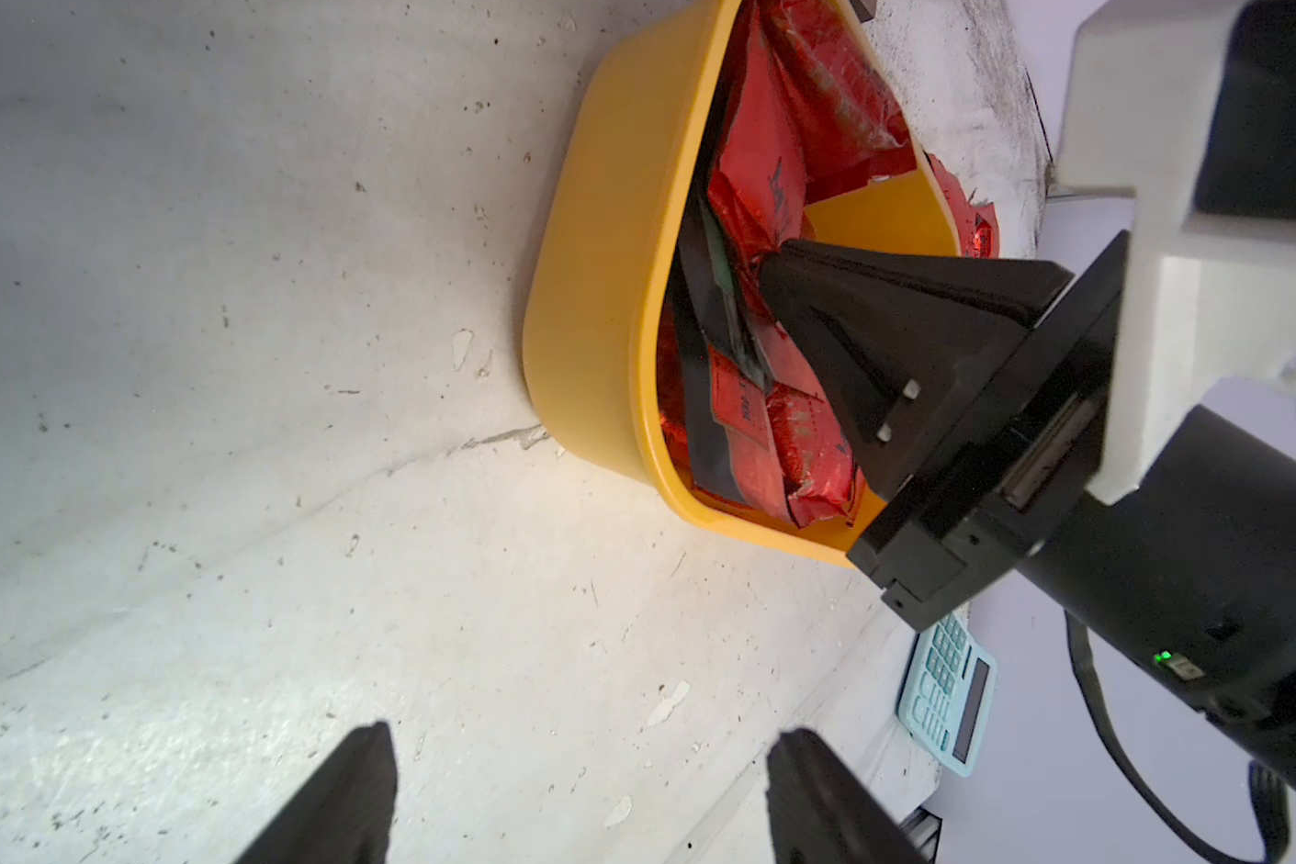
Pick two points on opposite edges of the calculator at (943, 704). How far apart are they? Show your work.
Actual size ≈ 11.9 cm
Opposite edges: (931, 751), (965, 625)
Apparent size = √((965 − 931)² + (751 − 625)²) = 131 px
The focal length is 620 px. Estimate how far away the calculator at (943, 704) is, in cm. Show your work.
Distance from the camera = focal length × actual size / apparent size = 620 × 11.9 / 131 = 56.3 cm
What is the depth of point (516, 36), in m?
0.19
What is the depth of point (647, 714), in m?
0.28
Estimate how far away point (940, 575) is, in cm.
15.8
